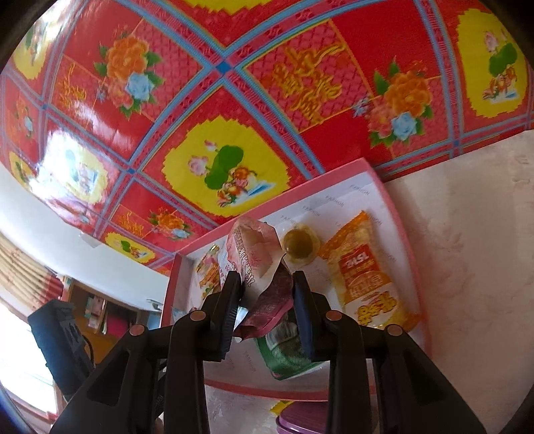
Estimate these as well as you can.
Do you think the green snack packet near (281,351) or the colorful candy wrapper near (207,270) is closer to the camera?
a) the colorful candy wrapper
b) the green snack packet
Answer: b
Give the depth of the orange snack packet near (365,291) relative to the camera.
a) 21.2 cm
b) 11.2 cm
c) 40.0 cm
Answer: b
